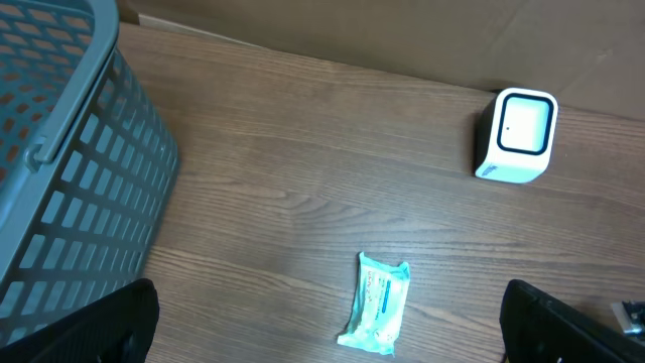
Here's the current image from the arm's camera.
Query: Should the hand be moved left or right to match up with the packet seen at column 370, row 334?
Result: I'd say right.
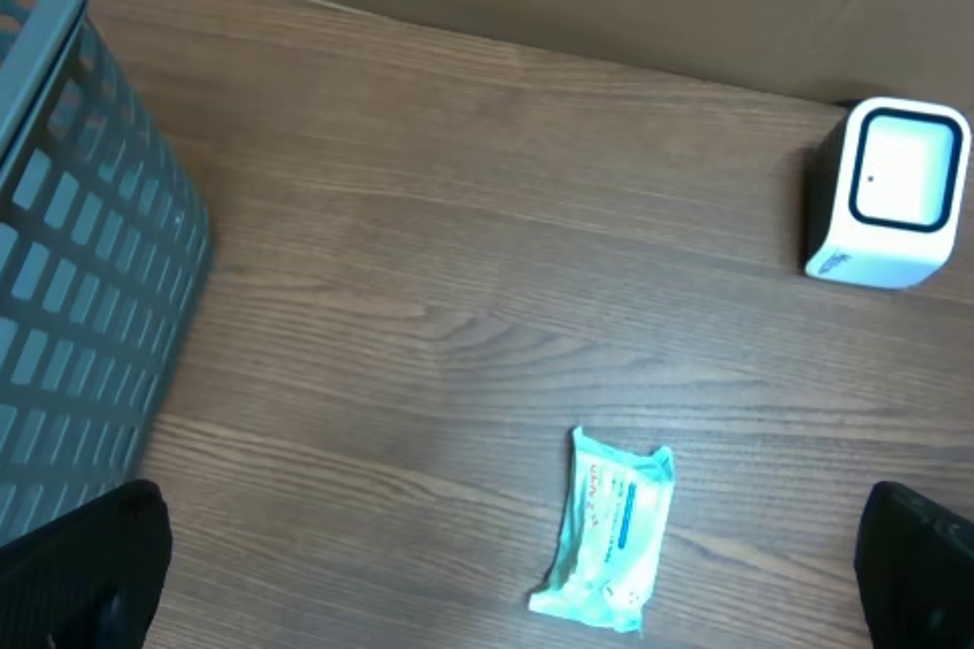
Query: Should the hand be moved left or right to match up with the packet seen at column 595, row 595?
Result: I'd say right.
